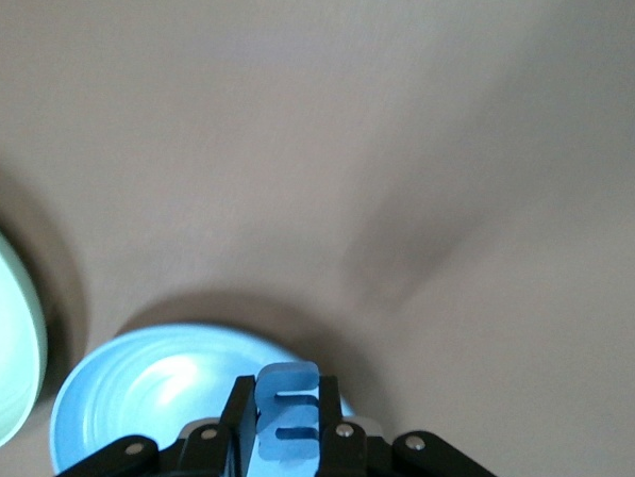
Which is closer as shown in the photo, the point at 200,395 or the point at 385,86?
the point at 385,86

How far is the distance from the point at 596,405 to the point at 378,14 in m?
0.233

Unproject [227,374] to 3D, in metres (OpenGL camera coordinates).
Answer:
(-0.053, -0.079, -0.239)

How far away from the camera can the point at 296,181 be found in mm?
211

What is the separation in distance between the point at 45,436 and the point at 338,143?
0.278 meters

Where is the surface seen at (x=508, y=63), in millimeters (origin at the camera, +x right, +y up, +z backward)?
(86, 79, -186)

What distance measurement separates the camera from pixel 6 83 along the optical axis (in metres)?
0.215

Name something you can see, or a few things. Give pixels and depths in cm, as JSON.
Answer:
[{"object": "blue letter", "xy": [285, 415], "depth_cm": 14.2}]

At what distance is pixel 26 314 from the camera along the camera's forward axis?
23.0 centimetres

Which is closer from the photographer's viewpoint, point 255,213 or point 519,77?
point 519,77

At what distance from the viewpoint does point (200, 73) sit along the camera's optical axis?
203 millimetres

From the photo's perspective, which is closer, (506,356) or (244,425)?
(244,425)

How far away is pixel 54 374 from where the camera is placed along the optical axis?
261mm

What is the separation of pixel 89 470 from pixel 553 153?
0.705 ft

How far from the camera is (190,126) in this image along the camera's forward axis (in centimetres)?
21.0

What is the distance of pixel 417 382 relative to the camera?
0.763 ft

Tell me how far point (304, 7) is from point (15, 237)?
0.208 meters

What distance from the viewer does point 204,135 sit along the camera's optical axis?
211 millimetres
